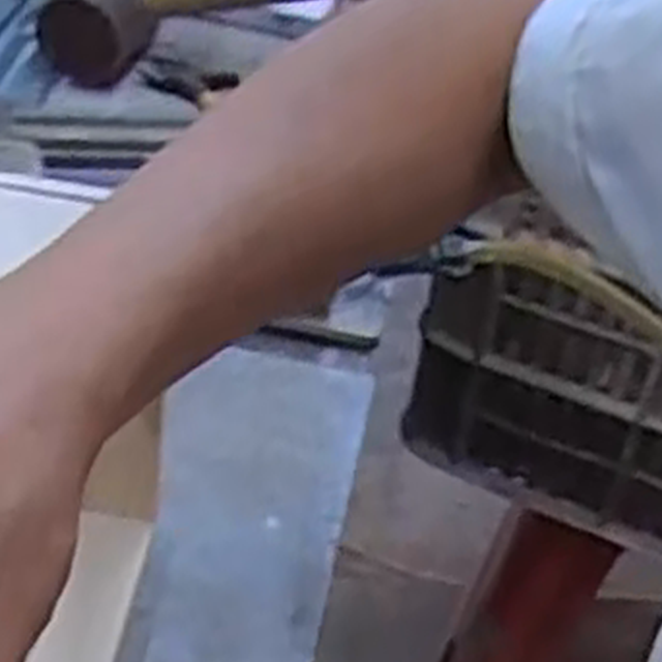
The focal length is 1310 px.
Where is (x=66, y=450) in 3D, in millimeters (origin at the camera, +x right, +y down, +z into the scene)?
(-54, 24, 266)

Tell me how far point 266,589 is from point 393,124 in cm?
24.1

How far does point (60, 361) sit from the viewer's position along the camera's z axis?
0.271 metres

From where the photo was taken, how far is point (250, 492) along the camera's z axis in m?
0.567

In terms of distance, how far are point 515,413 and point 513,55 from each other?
463 millimetres

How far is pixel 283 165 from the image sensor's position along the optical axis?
339 millimetres

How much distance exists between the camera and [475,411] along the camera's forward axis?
84.4cm

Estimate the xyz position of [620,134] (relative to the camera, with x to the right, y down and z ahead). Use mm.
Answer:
(75, -51, 358)

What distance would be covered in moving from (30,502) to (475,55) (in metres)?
0.194

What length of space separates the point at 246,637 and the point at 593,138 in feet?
0.818

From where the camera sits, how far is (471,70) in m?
0.376

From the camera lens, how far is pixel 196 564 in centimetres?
53.7

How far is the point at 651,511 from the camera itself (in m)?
0.828

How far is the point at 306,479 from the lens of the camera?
1.906 ft

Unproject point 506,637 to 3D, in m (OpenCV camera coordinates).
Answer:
(0.143, 0.251, 1.072)

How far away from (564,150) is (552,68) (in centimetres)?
2.2

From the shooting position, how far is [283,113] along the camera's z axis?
352mm
